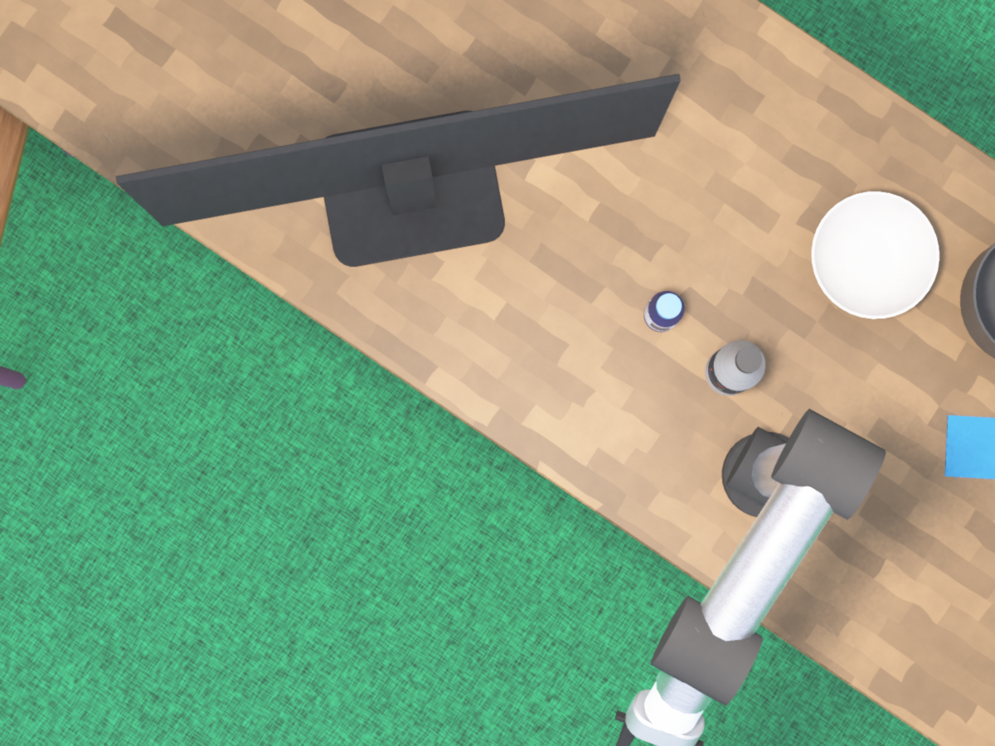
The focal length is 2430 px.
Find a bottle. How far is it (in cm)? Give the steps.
Position in the image: (735, 368)
Edges: (723, 345), (746, 390)
Apparent size = sqrt((746 - 723)^2 + (390 - 345)^2) = 51 px
Real size ≈ 6.0 cm
Depth = focal length * real size / apparent size = 2430 * 6.0 / 51 = 285.9 cm
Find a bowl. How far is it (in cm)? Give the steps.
Position in the image: (875, 254)
Edges: (812, 254), (938, 254)
Apparent size = 938 - 812 = 126 px
Real size ≈ 15.6 cm
Depth = focal length * real size / apparent size = 2430 * 15.6 / 126 = 300.9 cm
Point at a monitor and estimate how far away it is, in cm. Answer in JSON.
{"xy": [406, 171], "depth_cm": 279.1}
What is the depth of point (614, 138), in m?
2.93
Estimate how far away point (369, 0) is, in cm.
308.6
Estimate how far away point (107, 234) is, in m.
3.85
